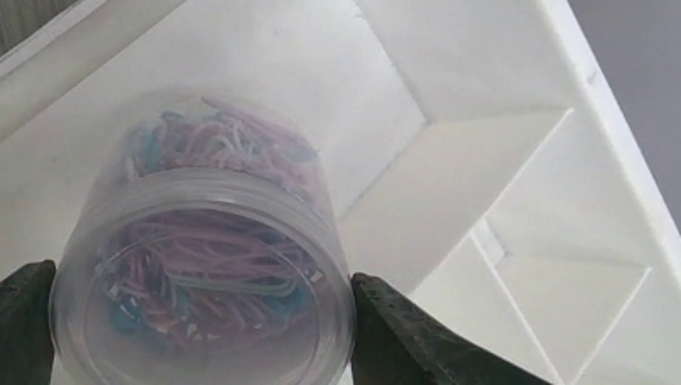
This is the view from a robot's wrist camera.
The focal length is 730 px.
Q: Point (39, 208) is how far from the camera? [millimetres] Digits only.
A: 179
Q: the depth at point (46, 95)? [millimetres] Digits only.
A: 138
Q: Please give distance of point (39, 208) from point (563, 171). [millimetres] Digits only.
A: 158
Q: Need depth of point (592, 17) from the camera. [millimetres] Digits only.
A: 529
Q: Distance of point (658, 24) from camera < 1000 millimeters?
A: yes
